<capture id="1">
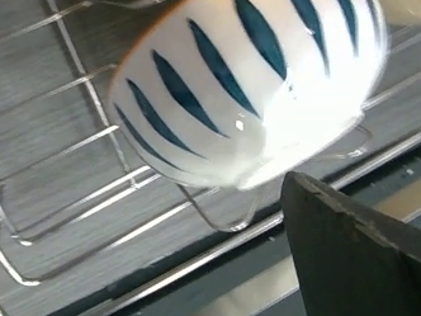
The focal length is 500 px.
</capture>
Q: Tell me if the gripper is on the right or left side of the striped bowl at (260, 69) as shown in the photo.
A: Left.
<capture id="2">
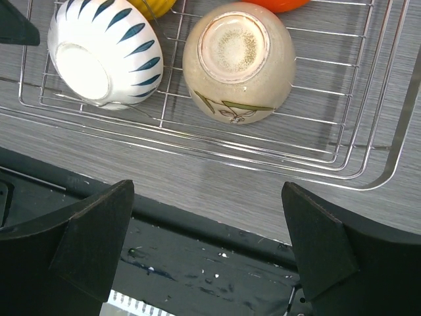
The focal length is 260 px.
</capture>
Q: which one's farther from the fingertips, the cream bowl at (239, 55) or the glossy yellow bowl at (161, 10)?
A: The glossy yellow bowl.
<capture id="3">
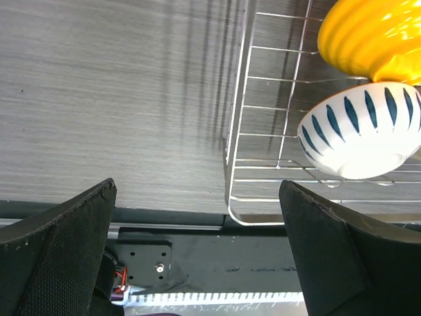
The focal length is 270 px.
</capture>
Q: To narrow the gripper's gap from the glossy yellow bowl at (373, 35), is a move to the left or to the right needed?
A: Right.
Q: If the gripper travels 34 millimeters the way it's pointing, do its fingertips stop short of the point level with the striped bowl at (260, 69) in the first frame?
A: No.
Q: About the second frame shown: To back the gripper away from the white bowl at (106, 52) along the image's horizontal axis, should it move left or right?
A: Right.
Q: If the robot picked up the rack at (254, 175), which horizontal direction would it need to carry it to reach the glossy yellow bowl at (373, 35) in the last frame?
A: Right.
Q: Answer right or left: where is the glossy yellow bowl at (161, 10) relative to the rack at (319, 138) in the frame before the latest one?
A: Left.
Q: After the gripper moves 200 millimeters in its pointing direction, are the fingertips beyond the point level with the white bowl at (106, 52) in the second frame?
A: Yes.
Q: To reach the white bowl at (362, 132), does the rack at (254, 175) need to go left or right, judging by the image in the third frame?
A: Right.
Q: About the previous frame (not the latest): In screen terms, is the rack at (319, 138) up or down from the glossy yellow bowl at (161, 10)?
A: Down.
